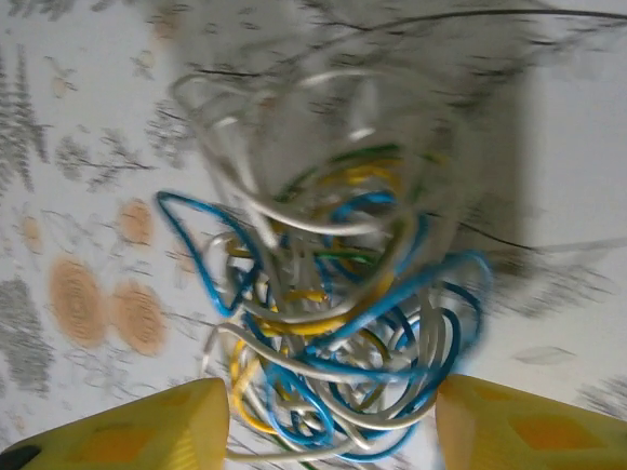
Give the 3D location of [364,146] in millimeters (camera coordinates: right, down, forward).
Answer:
(13, -23, 108)

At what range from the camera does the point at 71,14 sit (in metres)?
0.160

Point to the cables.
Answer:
(324, 292)

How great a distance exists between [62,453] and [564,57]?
0.114 m

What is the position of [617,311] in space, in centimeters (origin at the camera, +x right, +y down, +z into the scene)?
(6.4, 1.6, 8.5)

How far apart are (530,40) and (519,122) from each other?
0.055 feet

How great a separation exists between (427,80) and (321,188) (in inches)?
1.43

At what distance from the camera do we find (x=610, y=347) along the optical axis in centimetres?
8.7

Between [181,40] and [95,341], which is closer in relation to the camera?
[181,40]

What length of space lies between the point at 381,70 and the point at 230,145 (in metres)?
0.051

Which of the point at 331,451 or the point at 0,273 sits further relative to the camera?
the point at 0,273

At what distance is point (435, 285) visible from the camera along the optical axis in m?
0.103

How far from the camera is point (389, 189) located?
4.00 inches

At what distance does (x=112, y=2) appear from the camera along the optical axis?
0.485 feet

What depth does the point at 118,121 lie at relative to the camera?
0.155 meters

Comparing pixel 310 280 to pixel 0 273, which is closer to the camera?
pixel 310 280

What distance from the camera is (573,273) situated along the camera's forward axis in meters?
0.089

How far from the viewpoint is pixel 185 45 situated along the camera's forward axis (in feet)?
0.440
